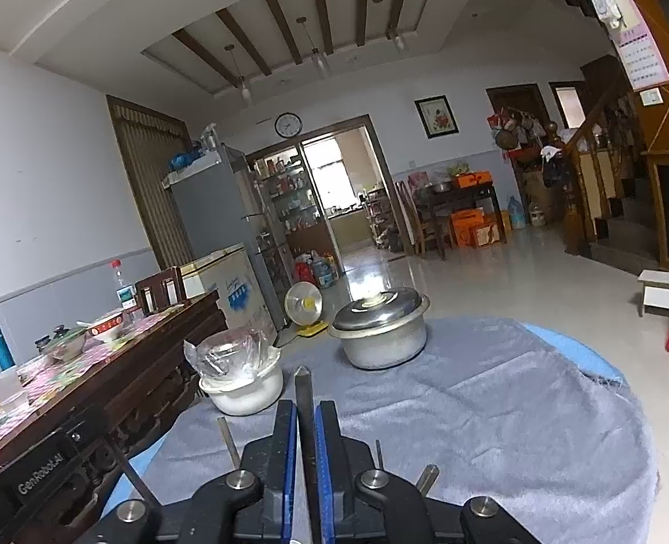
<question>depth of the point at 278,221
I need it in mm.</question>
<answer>~4511 mm</answer>
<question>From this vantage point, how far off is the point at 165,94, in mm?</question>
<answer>~3104 mm</answer>
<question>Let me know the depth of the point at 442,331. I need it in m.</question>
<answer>~0.76 m</answer>
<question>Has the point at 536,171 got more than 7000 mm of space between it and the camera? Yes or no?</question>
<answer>no</answer>
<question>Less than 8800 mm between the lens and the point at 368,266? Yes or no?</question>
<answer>yes</answer>
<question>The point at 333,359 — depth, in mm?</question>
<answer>~794 mm</answer>
